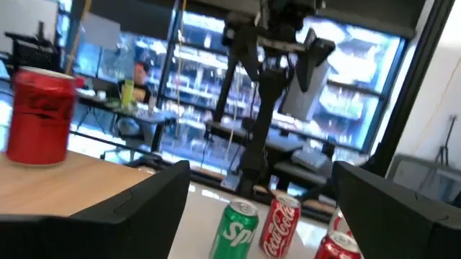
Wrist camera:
Does a push to the right in the image carry the green can at (239, 222) toward or away from the red cola can at (45, 93)?
A. toward
B. away from
B

In a depth visualization where nearer surfaces are drawn brighter, which would appear brighter, the red-sided can at (279, 229) or the red cola can at (45, 93)?
A. the red cola can
B. the red-sided can
A

Using top-left origin pixel coordinates, which of the green can at (239, 222) or the red cola can at (45, 93) has the minimum vertical coordinate?
A. the red cola can
B. the green can
A

To drag the red-sided can at (279, 229) away from the red cola can at (45, 93), should I pull it leftward in the picture?
A. yes
B. no
B

Cutting away the image from the bottom up, is the red cola can at (45, 93) gone before the green can at (239, 222)?
A. yes
B. no
B

Suppose the red-sided can at (279, 229) is slid to the right in the camera's view while the gripper stays still. Relative to the gripper, is the red-sided can at (279, 229) moving away from it or toward it?
A. toward it
B. away from it
B

